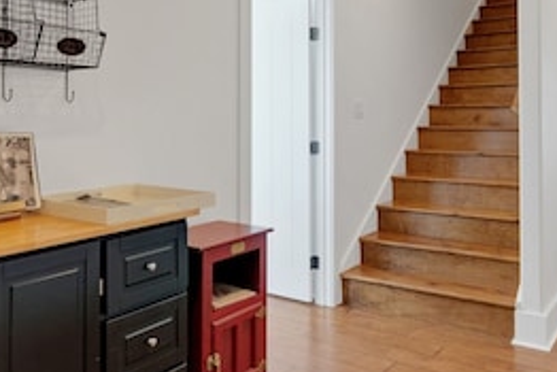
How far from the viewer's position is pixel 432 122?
16.0ft

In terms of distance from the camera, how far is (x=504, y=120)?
448 centimetres

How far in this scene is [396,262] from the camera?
397 cm

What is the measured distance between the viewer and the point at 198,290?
7.74 ft

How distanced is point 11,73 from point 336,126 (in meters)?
2.15

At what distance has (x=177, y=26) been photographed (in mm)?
2565

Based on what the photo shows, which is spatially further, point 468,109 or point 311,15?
point 468,109

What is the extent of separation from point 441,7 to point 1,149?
4.19m

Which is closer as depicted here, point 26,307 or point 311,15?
point 26,307

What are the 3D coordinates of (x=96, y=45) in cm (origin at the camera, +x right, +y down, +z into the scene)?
(-70, -55, 224)

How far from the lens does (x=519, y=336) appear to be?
127 inches

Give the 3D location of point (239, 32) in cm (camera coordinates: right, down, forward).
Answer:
(-19, -79, 288)

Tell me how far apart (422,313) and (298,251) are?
877mm

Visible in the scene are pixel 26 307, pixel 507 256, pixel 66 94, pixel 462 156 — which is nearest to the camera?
pixel 26 307

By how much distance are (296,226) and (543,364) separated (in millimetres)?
1652

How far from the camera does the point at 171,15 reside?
8.30ft

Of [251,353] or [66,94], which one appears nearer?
[66,94]

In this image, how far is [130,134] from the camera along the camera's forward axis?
2.43 metres

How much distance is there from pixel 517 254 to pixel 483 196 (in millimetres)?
531

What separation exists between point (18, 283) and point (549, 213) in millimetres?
2696

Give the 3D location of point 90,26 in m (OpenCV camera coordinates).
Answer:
(-0.72, -0.62, 2.22)

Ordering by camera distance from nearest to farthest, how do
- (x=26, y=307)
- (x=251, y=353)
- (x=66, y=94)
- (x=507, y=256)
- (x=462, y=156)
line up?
(x=26, y=307)
(x=66, y=94)
(x=251, y=353)
(x=507, y=256)
(x=462, y=156)

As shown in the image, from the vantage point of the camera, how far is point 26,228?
5.90 feet
